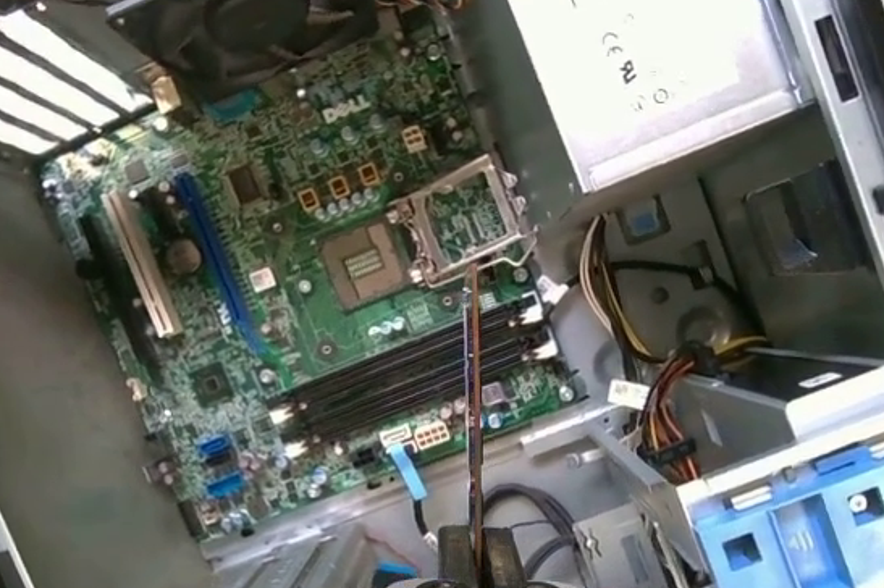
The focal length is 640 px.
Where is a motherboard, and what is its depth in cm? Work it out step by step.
Pixel: (273, 246)
Endpoints: (118, 358), (519, 213)
Span in the image = sqrt((519 - 118)^2 + (358 - 213)^2) = 426 px
Physical span ≈ 24.8 cm
Depth = focal length * physical span / span in the image = 640 * 24.8 / 426 = 37.3 cm
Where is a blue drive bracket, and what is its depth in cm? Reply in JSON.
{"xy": [855, 519], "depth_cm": 21.3}
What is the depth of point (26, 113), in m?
0.321
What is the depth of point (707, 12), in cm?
20.8
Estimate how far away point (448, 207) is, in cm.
35.9
